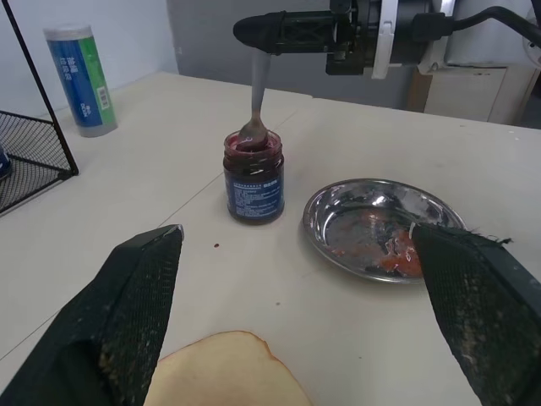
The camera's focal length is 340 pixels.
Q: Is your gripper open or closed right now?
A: My gripper is open.
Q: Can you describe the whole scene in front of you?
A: I'm looking at a white tabletop with a dark jar with a blue label, a shiny metal dish smeared with something red, and a pale slice that looks like bread close to me. A black mesh basket and a blue, green and white cylindrical container are on the left. Another robot arm reaches in from the top, near the spoon standing in the jar.
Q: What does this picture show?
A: It shows a white table with an open jar of dark red spread that has a spoon in it, a messy metal dish, and part of a pale slice that looks like bread, with another robot gripper in the background.
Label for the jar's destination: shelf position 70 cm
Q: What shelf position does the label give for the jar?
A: The label gives 70 cm.
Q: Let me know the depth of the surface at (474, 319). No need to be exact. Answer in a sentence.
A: Judging by eye, the surface at (474, 319) is 3 in from the camera.
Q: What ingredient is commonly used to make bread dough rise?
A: Yeast.
